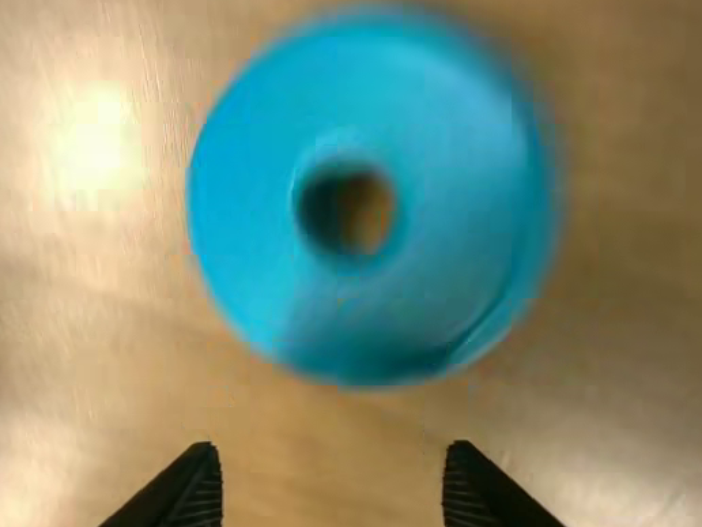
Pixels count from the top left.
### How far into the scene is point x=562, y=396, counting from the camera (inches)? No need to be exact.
5 inches

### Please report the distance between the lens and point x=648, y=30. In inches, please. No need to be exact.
4 inches

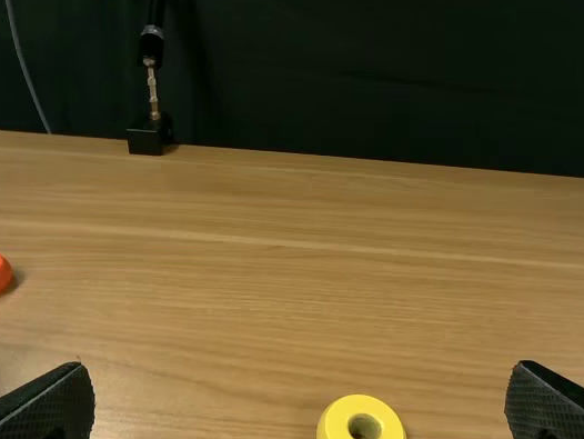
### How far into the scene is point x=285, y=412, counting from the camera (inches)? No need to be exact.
10 inches

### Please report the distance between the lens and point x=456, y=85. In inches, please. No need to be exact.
25 inches

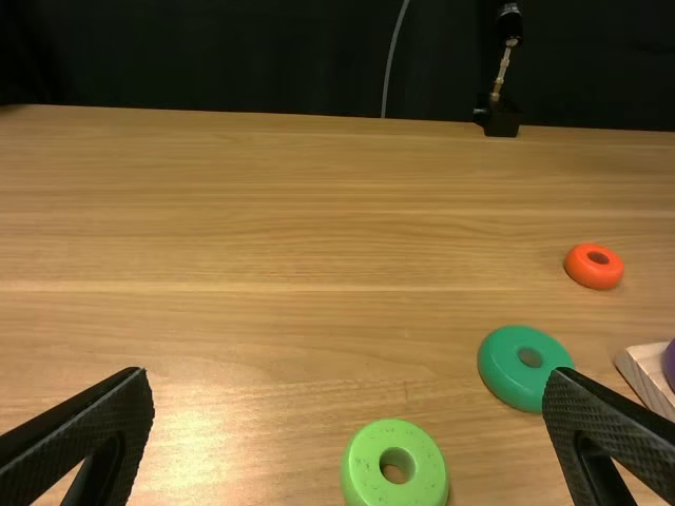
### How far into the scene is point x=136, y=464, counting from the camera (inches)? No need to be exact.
3 inches

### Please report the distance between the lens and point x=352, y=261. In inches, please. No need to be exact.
13 inches

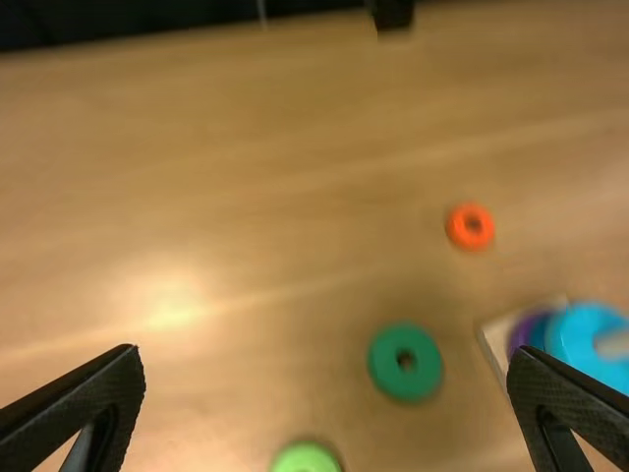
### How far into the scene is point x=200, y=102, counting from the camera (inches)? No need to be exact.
16 inches

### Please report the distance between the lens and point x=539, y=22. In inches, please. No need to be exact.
20 inches

